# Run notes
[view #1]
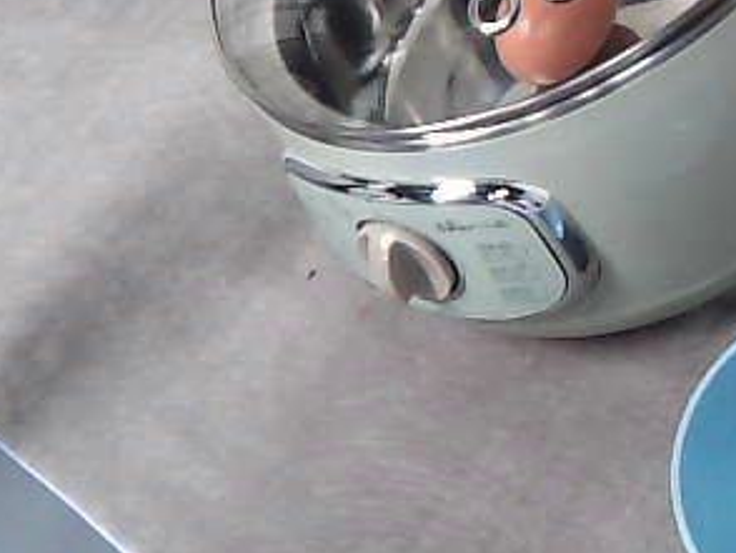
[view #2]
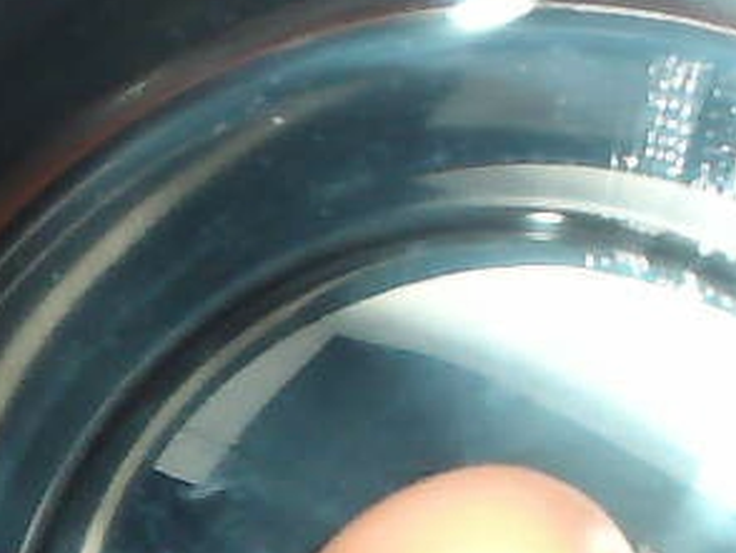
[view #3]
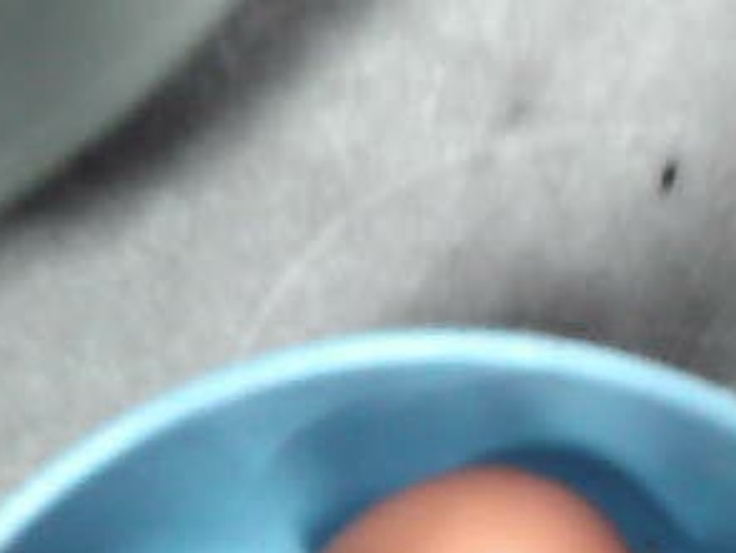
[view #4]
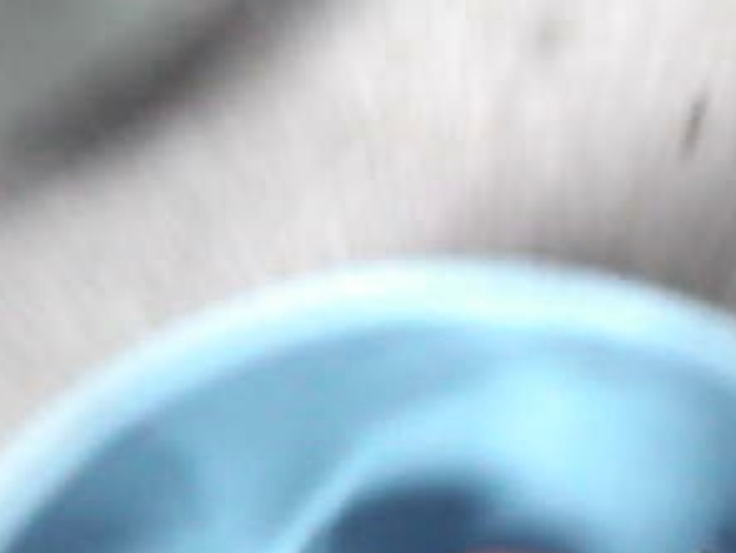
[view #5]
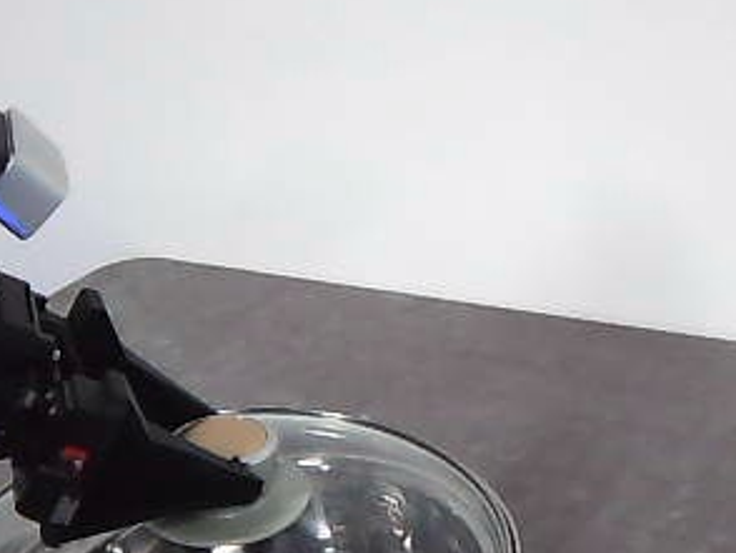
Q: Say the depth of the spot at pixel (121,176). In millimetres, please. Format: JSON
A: {"value_mm": 1133}
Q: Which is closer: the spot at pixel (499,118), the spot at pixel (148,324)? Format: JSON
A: {"value": "spot at pixel (499,118)"}
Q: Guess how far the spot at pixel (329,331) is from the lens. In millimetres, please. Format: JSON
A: {"value_mm": 970}
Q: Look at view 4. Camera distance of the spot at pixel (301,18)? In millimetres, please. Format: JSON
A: {"value_mm": 173}
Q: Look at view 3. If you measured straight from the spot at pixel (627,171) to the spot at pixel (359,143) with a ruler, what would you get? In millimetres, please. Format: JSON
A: {"value_mm": 40}
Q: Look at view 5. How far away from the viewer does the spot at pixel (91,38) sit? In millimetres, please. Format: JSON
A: {"value_mm": 1066}
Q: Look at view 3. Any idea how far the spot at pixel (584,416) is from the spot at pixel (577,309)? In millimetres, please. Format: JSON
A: {"value_mm": 51}
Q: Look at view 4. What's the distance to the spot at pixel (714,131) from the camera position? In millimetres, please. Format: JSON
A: {"value_mm": 164}
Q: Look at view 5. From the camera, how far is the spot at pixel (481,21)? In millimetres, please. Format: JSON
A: {"value_mm": 862}
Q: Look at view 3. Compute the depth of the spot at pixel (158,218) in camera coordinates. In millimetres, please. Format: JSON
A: {"value_mm": 172}
